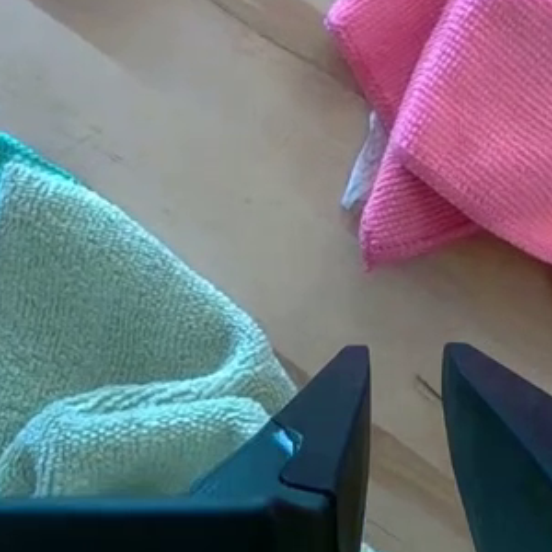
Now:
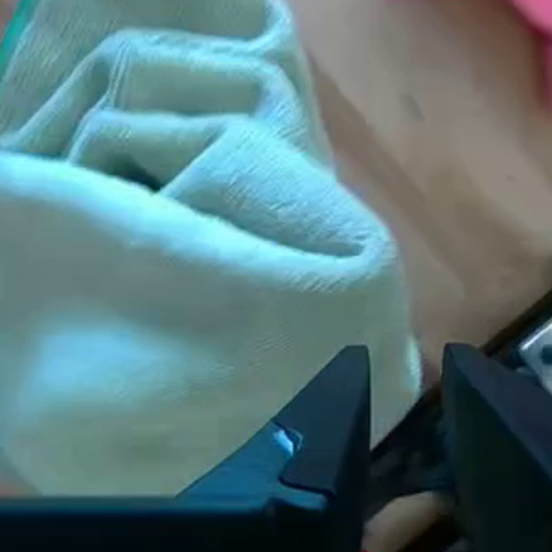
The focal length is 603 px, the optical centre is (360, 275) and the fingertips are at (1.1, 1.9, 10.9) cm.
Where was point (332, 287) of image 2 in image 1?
out of view
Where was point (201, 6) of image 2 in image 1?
[146, 347]
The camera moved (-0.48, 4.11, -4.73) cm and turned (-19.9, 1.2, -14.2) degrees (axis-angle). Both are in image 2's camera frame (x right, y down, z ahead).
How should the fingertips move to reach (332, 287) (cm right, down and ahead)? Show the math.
Same point in image 1: out of view, so can't triangulate
Depth: about 15.3 cm
Right of the camera = (x - centre x) * depth / focal length = (332 - 360) * 15.3 / 603 = -0.7 cm
Down from the camera = (y - centre y) * depth / focal length = (287 - 275) * 15.3 / 603 = 0.3 cm
Offset = (right, down, depth) - fingertips = (-0.7, 0.3, 15.3) - (1.1, 1.9, 10.9) = (-1.8, -1.6, 4.4) cm
Between the fingers? no
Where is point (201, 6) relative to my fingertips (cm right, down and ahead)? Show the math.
Same point in image 1: (146, 347)
Lens distortion: small
Without the rotation = (146, 347) rotated by (19.9, -1.2, 14.2) degrees = (139, 77)
Parallax in y = 77 - 6 = 71 px
Pixels from centre = 77 - 275 = -198 px
Depth = (focal length * move down - pixels from centre * move ahead) / parallax = (603 * 4.11 - (-198) * (-4.73)) / 71 = (2478.33 - 936.54) / 71 = 1541.79 / 71 = 21.7 cm
Right of the camera = (x - centre x) * depth / focal length = (201 - 360) * 21.7 / 603 = -5.7 cm
Down from the camera = (y - centre y) * depth / focal length = (6 - 275) * 21.7 / 603 = -9.7 cm
Offset = (right, down, depth) - fingertips = (-5.7, -9.7, 21.7) - (1.1, 1.9, 10.9) = (-6.8, -11.6, 10.8) cm
Between the fingers? no
